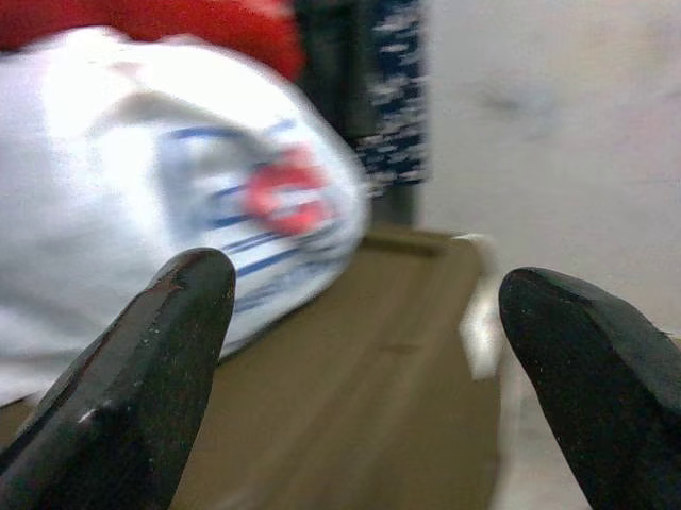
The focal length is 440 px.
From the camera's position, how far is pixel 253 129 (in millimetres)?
263

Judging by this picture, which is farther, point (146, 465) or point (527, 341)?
point (527, 341)

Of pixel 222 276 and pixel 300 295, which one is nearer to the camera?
pixel 222 276

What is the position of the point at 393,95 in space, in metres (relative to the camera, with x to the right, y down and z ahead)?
(0.125, -0.396, 1.075)

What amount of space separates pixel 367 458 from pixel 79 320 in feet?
0.535

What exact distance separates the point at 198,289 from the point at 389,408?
0.175m

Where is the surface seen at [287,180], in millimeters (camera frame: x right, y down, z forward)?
(-36, -49, 288)

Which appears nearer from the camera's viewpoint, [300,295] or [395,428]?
[395,428]

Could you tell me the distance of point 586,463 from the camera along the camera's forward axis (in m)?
0.071

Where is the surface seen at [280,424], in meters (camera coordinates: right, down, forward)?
(-0.032, 0.088, 0.223)

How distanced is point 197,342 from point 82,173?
0.179 meters

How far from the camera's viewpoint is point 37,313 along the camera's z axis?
0.223 m

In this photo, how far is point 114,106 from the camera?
0.230m

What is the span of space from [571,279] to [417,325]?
0.208 metres

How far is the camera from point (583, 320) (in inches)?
2.86

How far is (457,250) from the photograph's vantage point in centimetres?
37.9

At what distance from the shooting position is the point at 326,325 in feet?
0.990

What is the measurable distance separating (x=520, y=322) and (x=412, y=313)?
209 mm

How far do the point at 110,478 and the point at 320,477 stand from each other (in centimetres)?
15.4

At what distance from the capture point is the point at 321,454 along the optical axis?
8.02 inches

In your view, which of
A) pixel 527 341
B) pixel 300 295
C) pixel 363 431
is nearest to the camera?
pixel 527 341

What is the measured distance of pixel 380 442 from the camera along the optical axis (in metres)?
0.211

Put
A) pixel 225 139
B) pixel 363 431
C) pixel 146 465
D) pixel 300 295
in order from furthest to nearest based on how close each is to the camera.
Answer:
pixel 300 295
pixel 225 139
pixel 363 431
pixel 146 465
